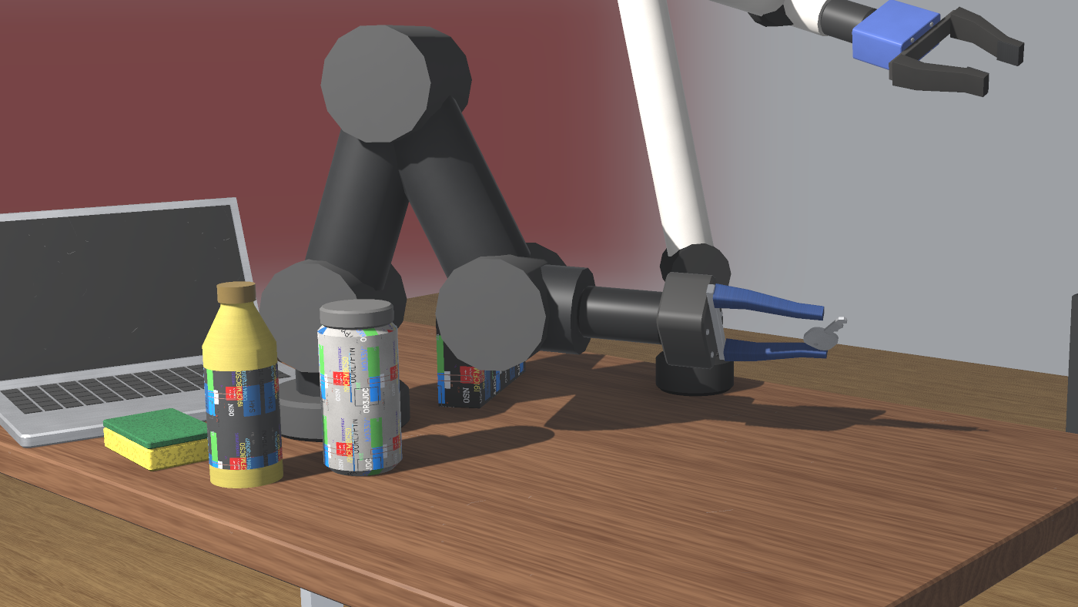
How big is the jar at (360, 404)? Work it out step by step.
Real size ≈ 14.1 cm
Endpoints: (356, 300), (364, 475)
Size in pixels = √((364 - 356)² + (475 - 300)²) = 175 px
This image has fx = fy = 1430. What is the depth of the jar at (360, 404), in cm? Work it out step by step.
Distance = focal length · real size / size in pixels = 1430 · 14.1 / 175 = 115.2 cm
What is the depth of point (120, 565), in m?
3.624
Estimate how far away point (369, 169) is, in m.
1.234
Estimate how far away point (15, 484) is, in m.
4.337
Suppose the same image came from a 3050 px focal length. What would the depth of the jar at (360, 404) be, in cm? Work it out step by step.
Distance = focal length · real size / size in pixels = 3050 · 14.1 / 175 = 245.7 cm
